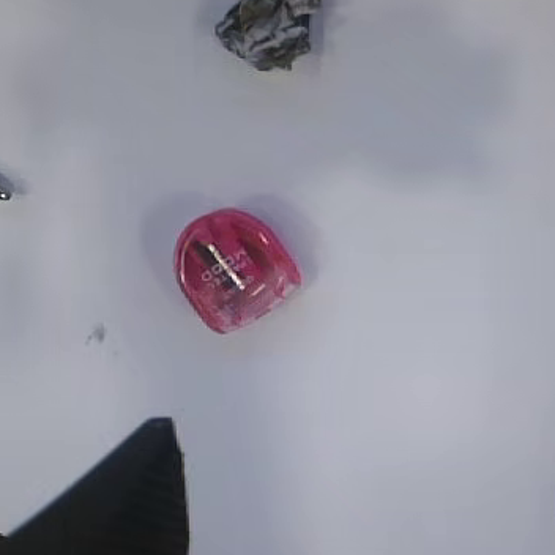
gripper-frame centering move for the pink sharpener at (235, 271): 43 millimeters left, 36 millimeters down
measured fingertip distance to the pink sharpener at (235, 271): 155 millimeters
